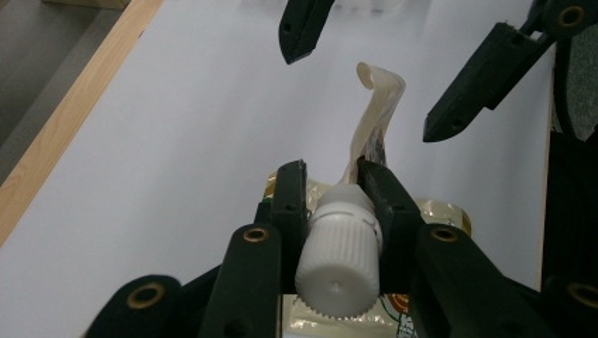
Query: Tell me how much more distant pixel <449, 17> is than pixel <378, 202>.
[A] 381 mm
[B] 252 mm
[C] 167 mm
[D] 110 mm
Result: B
Query: Tell me which of pixel <423, 262> and pixel <241, 213> is more distant from the lens.
[A] pixel <423, 262>
[B] pixel <241, 213>
Result: B
Query: In three-dimensional space, how far apart are pixel <224, 58> and pixel <423, 262>?
[A] 243 mm
[B] 368 mm
Result: B
Query: Please compare pixel <384, 309> and pixel <224, 58> and say which is nearer to the camera.
[A] pixel <384, 309>
[B] pixel <224, 58>
Result: A
Query: Tell me how far into the scene pixel <333, 117> sits, measured from the camera.
[A] 152 mm
[B] 317 mm
Result: B
Query: What is the distance between pixel <241, 213> and pixel <449, 17>, measured point to point?
[A] 214 mm
[B] 311 mm
Result: B
Query: In the actual world, pixel <384, 309> is how far from pixel <378, 202>?
[A] 89 mm
[B] 635 mm
[C] 329 mm
[D] 171 mm
Result: D
